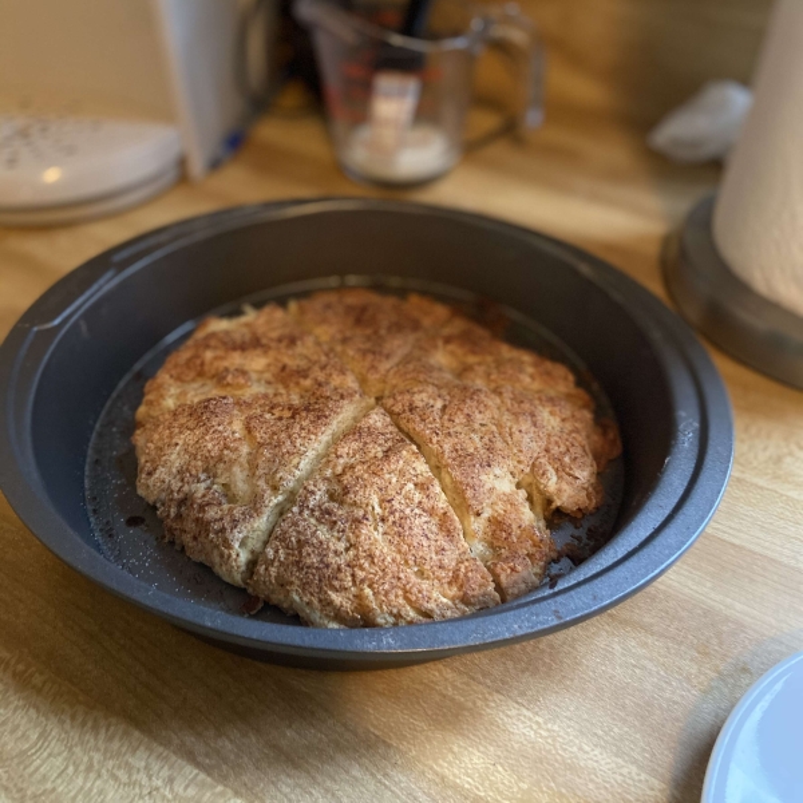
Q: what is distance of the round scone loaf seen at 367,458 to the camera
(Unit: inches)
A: Estimated at 15.8 in.
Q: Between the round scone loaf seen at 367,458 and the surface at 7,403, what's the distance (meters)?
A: It comes to 0.133 m.
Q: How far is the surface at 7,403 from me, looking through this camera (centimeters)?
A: Estimated at 39.6 cm.
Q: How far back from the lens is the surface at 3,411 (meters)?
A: About 0.391 m from the camera.
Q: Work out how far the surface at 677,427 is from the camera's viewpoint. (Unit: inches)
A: Approximately 15.9 in.
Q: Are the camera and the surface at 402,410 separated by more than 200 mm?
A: Yes
